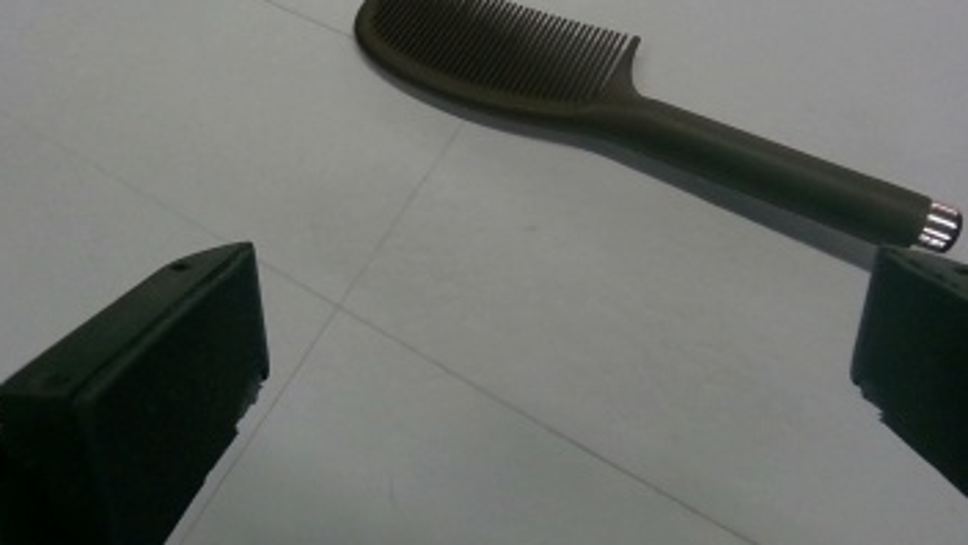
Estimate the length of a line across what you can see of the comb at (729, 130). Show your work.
Physical span ≈ 21.6 cm
Opposite edges: (360, 6), (952, 206)
Span in the image = sqrt((952 - 360)^2 + (206 - 6)^2) = 625 px
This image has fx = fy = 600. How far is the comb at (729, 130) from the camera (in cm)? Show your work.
Depth = focal length * physical span / span in the image = 600 * 21.6 / 625 = 20.7 cm
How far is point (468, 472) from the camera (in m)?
0.173
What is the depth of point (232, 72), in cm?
23.1
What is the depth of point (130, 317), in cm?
6.9
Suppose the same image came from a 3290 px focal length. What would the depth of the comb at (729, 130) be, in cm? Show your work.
Depth = focal length * physical span / span in the image = 3290 * 21.6 / 625 = 113.7 cm
